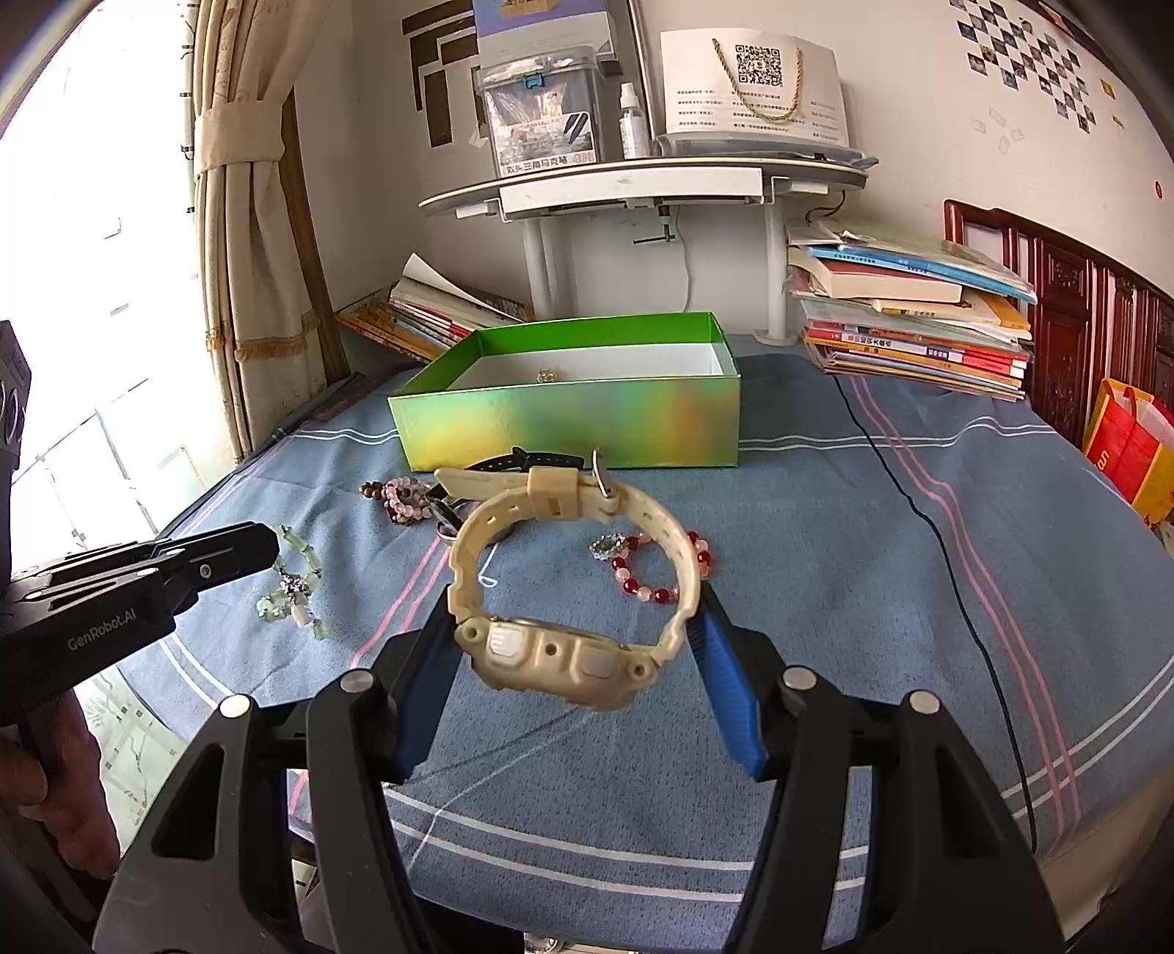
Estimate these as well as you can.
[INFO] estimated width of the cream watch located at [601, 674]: 6.2 cm.
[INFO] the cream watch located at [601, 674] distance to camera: 8.9 cm.
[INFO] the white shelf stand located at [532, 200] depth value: 36.9 cm.
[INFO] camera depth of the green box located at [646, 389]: 30.6 cm.
